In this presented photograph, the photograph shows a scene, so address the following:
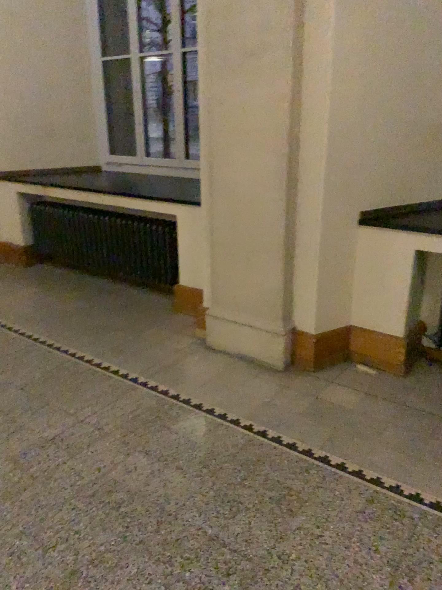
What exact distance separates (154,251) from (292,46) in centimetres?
206

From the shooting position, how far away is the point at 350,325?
305 centimetres

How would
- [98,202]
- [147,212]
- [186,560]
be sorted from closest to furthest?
1. [186,560]
2. [147,212]
3. [98,202]

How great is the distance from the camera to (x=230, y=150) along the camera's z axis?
286 cm

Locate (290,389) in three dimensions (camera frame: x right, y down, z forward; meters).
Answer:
(0.40, 0.58, 2.81)

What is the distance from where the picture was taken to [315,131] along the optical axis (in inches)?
103

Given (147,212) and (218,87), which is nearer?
(218,87)

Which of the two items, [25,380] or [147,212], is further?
[147,212]

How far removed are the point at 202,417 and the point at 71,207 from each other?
272cm

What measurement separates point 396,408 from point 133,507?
4.76 feet

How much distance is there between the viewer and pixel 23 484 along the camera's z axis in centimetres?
210

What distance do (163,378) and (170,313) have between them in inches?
39.1

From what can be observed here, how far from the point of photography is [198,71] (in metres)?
2.99

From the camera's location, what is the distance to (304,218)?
2785 mm

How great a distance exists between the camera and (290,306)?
117 inches

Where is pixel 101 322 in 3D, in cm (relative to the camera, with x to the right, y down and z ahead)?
(-90, 26, 370)

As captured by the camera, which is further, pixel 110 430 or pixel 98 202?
pixel 98 202

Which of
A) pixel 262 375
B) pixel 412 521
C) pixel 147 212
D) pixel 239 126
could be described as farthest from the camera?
pixel 147 212

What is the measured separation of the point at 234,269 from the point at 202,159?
0.73 meters

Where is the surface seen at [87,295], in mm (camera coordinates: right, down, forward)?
(-1150, 56, 4254)

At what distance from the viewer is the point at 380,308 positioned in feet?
9.79

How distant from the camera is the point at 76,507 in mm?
1973

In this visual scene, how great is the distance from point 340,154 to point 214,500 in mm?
1870
